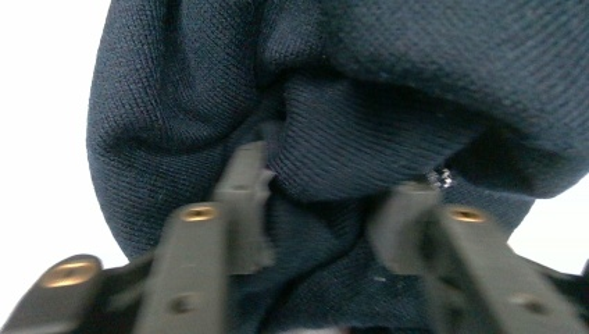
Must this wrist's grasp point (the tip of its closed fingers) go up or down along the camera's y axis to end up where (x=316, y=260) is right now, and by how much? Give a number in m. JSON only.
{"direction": "down", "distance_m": 0.027}

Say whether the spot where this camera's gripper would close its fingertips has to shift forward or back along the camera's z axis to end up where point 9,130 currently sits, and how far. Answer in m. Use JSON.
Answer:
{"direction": "forward", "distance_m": 0.035}

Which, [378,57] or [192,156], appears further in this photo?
[192,156]

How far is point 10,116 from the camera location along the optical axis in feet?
0.493

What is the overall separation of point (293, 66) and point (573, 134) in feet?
0.233

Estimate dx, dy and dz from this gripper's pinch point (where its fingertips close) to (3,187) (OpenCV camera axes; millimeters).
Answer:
(-141, 7, 23)

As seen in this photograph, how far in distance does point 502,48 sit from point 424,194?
3.6 cm

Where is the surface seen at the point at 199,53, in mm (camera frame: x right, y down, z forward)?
(-29, -35, 92)

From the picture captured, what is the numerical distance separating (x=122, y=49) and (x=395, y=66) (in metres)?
0.075

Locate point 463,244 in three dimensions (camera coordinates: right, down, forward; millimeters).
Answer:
(35, 16, 62)

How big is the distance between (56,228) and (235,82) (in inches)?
4.18

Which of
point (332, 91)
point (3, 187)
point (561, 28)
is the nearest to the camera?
point (561, 28)

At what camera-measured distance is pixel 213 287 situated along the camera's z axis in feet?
0.176

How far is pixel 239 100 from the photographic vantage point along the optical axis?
0.321ft

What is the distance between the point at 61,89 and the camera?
15.7cm

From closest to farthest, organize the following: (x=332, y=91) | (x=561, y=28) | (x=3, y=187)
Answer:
(x=561, y=28)
(x=332, y=91)
(x=3, y=187)

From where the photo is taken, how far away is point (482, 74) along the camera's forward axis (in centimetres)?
6.2

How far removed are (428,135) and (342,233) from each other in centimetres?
3.8

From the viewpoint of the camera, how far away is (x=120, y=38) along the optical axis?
3.40 inches

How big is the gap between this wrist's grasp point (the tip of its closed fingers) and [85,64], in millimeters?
147

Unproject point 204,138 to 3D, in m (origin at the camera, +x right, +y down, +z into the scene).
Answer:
(-0.029, -0.009, 0.098)

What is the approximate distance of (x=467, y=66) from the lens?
2.41 inches

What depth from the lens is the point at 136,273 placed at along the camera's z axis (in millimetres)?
65

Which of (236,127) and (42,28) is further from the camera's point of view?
(42,28)

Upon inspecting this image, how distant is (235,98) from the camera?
0.097 metres

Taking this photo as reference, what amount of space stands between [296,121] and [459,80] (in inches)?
1.70

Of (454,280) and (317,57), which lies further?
(317,57)
